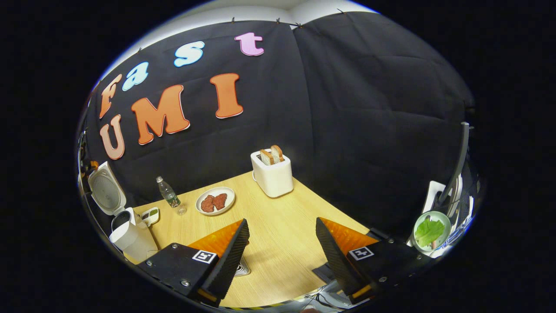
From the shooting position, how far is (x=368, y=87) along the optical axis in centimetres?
50.2

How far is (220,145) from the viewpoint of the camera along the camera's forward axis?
759mm

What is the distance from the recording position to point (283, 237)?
34.9 centimetres

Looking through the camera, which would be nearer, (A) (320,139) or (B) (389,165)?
(B) (389,165)

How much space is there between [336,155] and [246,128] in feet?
1.907

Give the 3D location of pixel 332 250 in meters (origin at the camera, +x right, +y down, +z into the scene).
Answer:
(0.041, 0.081, 0.081)

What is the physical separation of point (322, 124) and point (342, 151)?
9.09 inches

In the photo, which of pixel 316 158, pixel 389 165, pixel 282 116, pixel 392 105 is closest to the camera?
pixel 392 105

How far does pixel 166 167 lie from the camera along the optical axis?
0.631 metres

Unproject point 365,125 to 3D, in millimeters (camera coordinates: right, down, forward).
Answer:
(441, -195, 600)

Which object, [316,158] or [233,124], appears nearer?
[233,124]

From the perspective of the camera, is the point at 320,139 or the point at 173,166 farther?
the point at 320,139

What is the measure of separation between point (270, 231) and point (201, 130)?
66.5 cm

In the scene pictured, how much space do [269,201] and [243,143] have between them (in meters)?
0.449

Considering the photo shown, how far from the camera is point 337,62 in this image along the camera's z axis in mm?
564

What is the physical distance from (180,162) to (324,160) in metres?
0.921

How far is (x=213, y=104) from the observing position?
65.3cm

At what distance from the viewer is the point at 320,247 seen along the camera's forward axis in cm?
29.0

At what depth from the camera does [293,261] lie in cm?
25.9

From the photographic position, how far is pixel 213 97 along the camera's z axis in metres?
0.638

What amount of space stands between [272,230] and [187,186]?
0.662m

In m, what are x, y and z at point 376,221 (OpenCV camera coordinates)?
(0.611, 0.443, 0.640)

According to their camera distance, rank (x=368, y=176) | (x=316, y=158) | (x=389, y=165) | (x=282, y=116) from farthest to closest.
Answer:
(x=316, y=158), (x=282, y=116), (x=368, y=176), (x=389, y=165)
